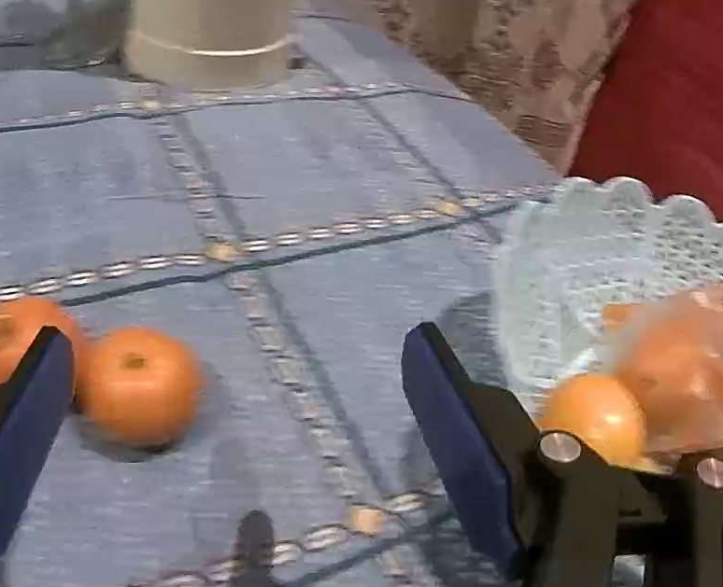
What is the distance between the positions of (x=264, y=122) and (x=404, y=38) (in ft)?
1.193

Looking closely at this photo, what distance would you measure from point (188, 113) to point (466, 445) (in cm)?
28.1

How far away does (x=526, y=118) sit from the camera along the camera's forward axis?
91.2cm

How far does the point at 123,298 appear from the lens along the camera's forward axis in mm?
216

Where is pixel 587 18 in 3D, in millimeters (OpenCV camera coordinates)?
(396, -425, 822)

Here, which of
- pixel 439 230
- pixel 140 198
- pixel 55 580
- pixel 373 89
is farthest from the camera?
pixel 373 89

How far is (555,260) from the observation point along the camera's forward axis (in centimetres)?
25.4

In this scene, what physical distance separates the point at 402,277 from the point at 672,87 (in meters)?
0.920

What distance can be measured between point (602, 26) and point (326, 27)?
660mm

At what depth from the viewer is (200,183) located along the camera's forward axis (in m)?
0.271

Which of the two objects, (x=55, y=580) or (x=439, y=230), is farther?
(x=439, y=230)

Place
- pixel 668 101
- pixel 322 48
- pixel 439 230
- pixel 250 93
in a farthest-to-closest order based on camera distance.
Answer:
pixel 668 101
pixel 322 48
pixel 250 93
pixel 439 230

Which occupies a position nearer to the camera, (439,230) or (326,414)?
(326,414)

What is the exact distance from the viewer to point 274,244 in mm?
258

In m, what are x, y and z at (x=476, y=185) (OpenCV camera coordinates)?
(0.069, -0.061, 0.332)

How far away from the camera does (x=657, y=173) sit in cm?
95.5

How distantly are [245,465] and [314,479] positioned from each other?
2.4 cm

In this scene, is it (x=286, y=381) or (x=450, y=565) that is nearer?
(x=450, y=565)

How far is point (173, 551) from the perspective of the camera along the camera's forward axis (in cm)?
15.8

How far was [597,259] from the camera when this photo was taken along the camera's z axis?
269 mm

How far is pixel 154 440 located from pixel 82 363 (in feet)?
0.112

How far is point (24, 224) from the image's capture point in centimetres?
22.3

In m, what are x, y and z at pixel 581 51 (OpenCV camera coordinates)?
(0.395, -0.385, 0.872)
